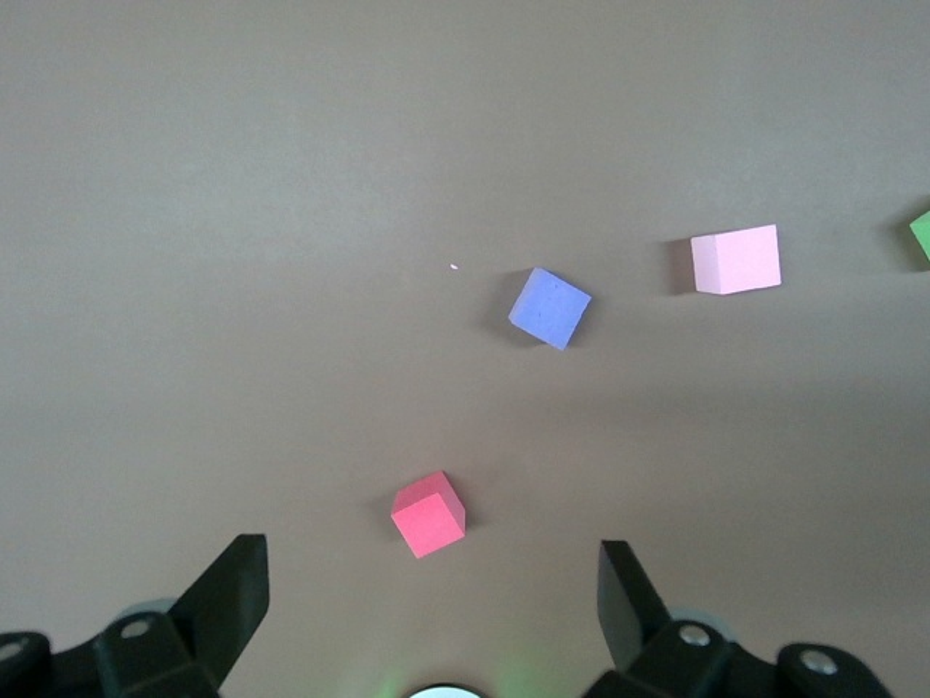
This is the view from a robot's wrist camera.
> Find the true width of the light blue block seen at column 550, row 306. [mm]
62 mm
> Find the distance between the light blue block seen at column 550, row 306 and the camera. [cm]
56.1 cm
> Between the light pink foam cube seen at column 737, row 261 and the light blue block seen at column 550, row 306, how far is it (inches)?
7.5 in
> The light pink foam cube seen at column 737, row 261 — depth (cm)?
55.3 cm
